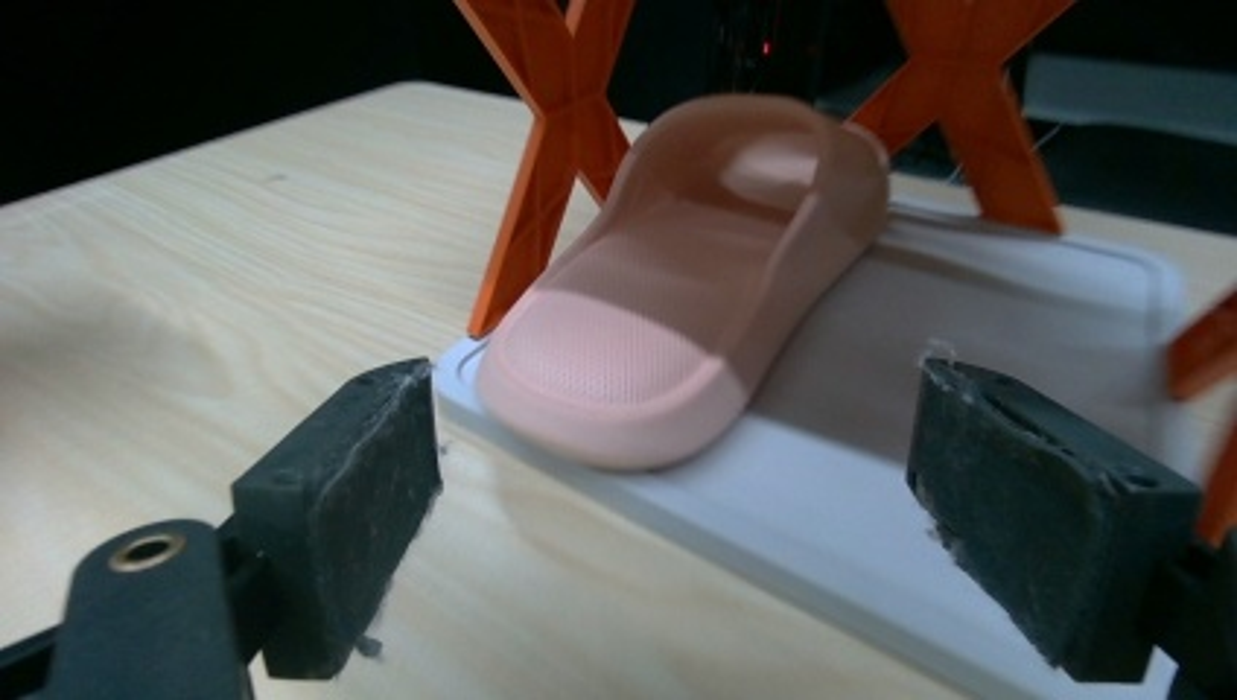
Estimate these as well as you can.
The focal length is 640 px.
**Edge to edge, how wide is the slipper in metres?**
I'd put it at 0.093 m.

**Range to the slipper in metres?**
0.203 m.

